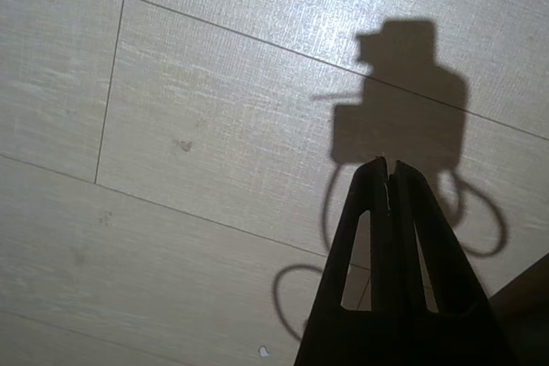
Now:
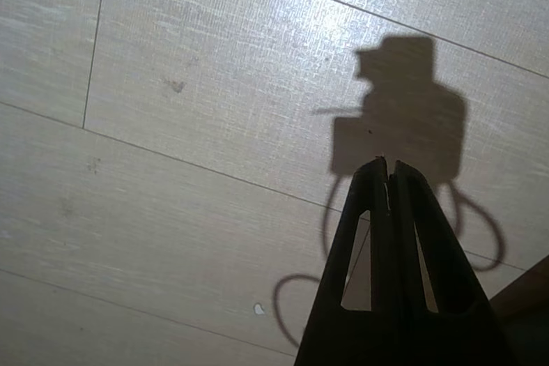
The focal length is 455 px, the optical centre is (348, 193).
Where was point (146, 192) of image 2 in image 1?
[155, 243]
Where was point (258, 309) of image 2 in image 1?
[263, 352]
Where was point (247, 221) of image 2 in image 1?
[253, 270]
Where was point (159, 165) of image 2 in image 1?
[168, 218]
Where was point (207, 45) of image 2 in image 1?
[215, 108]
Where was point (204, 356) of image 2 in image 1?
out of view
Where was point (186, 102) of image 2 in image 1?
[194, 160]
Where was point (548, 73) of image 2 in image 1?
[542, 134]
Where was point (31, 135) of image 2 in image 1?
[45, 190]
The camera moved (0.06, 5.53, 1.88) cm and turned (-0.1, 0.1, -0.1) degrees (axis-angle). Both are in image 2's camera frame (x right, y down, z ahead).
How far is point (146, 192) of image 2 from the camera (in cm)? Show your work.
Same point in image 1: (155, 243)
Lens distortion: small
With the camera's turn undone = (155, 243) rotated by (0.1, -0.1, 0.1) degrees = (154, 242)
Shift in y = 242 − 192 = 50 px
Pixels from centre = 242 − 193 = 49 px
Depth = (focal length × move down − pixels from centre × move ahead) / shift = (455 × 5.53 − 49 × 1.88) / 50 = (2516.15 − 92.12) / 50 = 2424.03 / 50 = 48.5 cm
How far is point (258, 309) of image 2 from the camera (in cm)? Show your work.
Same point in image 1: (263, 352)
Lens distortion: small
With the camera's turn undone = (263, 352) rotated by (0.1, -0.1, 0.1) degrees = (262, 351)
Shift in y = 351 − 309 = 42 px
Pixels from centre = 351 − 193 = 158 px
Depth = (focal length × move down − pixels from centre × move ahead) / shift = (455 × 5.53 − 158 × 1.88) / 42 = (2516.15 − 297.04) / 42 = 2219.11 / 42 = 52.8 cm
